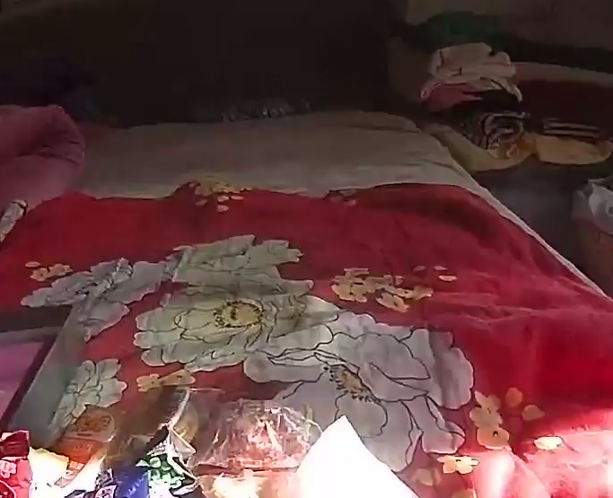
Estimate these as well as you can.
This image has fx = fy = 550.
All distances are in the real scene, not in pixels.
distance between point 374,87 and point 508,399: 1.94 m.
closer one (point 245,16, point 429,432): Point 429,432.
point 29,255 or point 374,87 nearer camera: Point 29,255.
